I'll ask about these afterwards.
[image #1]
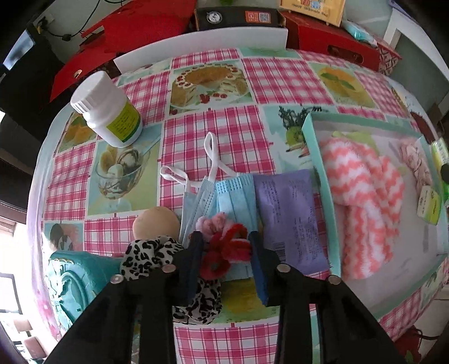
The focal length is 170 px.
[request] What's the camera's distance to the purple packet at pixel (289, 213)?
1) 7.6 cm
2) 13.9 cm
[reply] 2) 13.9 cm
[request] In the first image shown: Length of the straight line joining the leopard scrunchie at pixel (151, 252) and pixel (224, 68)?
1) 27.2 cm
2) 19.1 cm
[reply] 1) 27.2 cm
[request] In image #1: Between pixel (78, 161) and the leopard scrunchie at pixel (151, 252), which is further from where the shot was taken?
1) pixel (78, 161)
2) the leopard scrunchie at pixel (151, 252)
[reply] 1) pixel (78, 161)
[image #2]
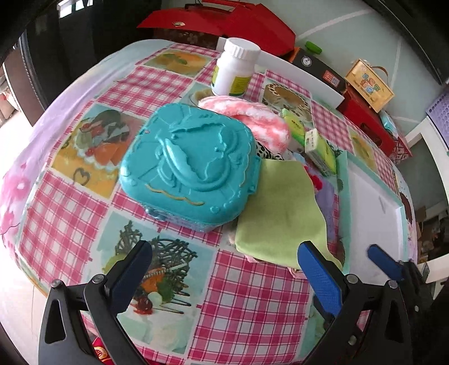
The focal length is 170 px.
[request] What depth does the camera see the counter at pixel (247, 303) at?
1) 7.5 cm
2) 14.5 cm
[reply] 2) 14.5 cm
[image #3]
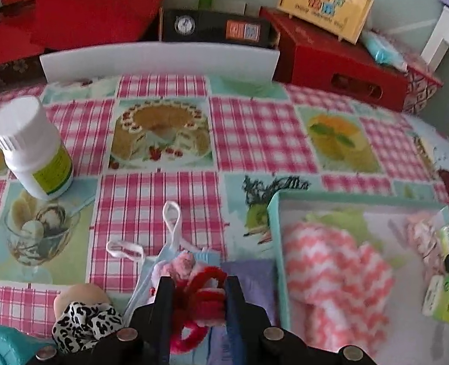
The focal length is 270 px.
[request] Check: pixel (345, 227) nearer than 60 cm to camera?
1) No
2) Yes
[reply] 2) Yes
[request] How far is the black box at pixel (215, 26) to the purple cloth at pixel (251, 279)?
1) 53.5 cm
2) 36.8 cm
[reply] 2) 36.8 cm
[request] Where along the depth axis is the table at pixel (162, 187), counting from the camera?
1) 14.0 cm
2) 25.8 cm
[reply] 2) 25.8 cm
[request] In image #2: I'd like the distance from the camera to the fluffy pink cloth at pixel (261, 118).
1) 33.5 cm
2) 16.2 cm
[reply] 2) 16.2 cm
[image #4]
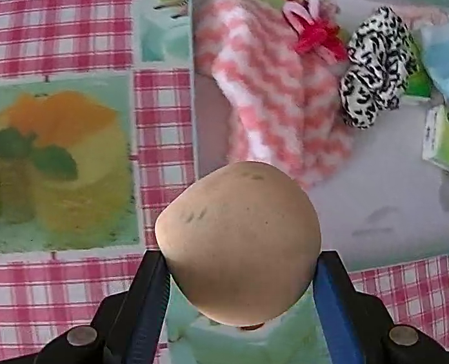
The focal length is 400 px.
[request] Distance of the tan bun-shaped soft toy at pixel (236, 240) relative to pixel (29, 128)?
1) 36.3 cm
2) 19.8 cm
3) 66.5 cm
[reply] 2) 19.8 cm
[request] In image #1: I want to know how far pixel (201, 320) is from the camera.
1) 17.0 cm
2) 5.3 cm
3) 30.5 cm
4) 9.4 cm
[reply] 4) 9.4 cm
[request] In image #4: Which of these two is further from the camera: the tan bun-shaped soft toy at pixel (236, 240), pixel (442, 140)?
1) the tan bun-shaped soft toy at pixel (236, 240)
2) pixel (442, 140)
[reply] 2) pixel (442, 140)
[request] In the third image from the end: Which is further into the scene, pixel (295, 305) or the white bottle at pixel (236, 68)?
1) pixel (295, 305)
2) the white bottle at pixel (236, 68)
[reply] 2) the white bottle at pixel (236, 68)
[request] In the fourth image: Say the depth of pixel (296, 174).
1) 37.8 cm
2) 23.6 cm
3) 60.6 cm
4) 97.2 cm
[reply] 2) 23.6 cm
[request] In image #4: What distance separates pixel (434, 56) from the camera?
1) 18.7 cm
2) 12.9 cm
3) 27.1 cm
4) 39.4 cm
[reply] 3) 27.1 cm
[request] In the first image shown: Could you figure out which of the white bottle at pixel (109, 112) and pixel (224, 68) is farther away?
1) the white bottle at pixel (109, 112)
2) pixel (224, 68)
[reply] 2) pixel (224, 68)
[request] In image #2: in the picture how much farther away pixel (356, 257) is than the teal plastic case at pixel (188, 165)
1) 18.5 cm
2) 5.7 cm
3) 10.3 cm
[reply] 3) 10.3 cm
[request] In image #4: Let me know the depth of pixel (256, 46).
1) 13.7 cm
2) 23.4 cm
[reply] 2) 23.4 cm
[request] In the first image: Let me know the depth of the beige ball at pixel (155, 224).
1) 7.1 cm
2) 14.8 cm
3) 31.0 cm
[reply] 2) 14.8 cm
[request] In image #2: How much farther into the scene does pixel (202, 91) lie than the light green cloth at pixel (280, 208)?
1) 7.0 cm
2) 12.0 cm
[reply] 2) 12.0 cm
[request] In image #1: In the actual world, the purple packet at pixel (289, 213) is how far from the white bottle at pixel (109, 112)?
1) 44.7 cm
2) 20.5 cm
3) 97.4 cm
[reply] 2) 20.5 cm
